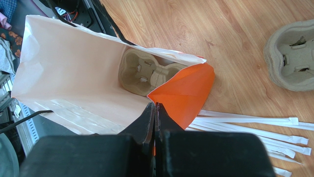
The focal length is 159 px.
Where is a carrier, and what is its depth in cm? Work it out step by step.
Position in the image: (142, 72)
Endpoints: (143, 96), (155, 58)
Span in pixels = sqrt((155 - 143)^2 + (96 - 58)^2) = 40 px
Actual span: about 10.4 cm
Distance from the camera = focal length * actual span / span in pixels = 159 * 10.4 / 40 = 41.3 cm
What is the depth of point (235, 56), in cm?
34.1
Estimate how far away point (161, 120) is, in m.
0.100
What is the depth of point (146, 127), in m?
0.088
